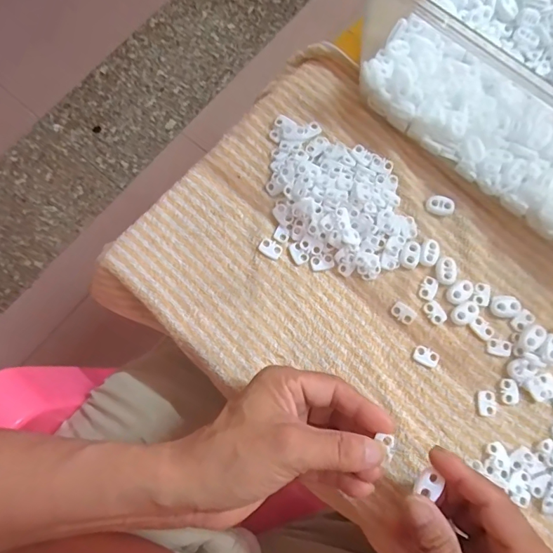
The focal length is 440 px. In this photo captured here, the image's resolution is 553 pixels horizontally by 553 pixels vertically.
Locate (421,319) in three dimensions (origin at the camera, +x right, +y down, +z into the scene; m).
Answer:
(0.112, 0.033, 0.341)

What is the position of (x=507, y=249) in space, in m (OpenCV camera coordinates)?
(0.187, -0.022, 0.357)

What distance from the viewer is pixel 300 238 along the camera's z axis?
352mm

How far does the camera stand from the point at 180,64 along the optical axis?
0.975m

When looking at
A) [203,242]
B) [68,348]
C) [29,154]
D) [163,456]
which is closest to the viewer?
[163,456]

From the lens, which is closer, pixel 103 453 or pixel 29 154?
pixel 103 453

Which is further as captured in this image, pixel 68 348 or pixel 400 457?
pixel 68 348

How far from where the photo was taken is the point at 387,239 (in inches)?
13.83

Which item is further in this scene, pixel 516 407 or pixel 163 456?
pixel 516 407

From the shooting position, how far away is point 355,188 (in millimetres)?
354

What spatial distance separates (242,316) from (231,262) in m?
0.044

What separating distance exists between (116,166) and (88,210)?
4.23 inches

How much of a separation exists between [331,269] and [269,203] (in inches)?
2.93

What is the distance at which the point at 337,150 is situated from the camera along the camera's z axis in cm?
36.6

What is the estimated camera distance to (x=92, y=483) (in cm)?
24.9

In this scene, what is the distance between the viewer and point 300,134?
0.370 m

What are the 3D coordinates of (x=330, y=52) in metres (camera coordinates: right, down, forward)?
(0.047, -0.195, 0.382)

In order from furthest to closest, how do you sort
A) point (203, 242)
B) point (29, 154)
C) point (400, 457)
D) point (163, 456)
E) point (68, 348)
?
point (29, 154) → point (68, 348) → point (203, 242) → point (400, 457) → point (163, 456)

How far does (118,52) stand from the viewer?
97.4 cm

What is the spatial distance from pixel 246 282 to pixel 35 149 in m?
0.803

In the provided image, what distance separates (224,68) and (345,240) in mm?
770

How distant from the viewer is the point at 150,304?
0.341 m

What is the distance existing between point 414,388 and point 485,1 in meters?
0.333
